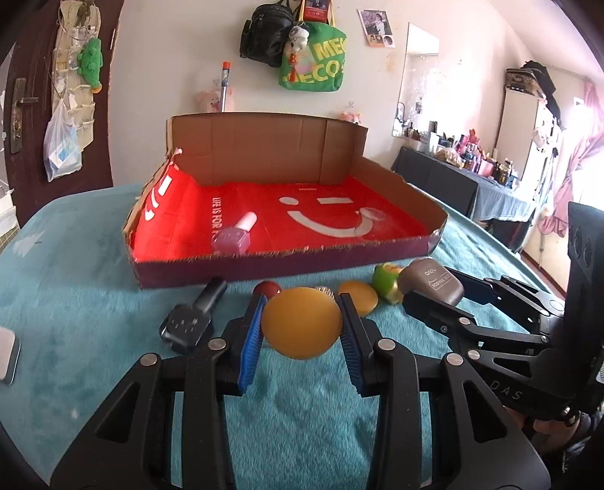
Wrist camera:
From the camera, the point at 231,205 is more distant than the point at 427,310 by 20.9 cm.
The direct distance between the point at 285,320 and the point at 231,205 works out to 27.1 cm.
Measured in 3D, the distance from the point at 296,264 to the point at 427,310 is 12.2 cm.
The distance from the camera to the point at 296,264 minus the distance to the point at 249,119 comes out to -13.9 cm.
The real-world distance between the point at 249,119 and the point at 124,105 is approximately 112.8 cm.
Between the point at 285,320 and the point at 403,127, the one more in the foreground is the point at 285,320.
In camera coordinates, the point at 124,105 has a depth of 83.1 cm.
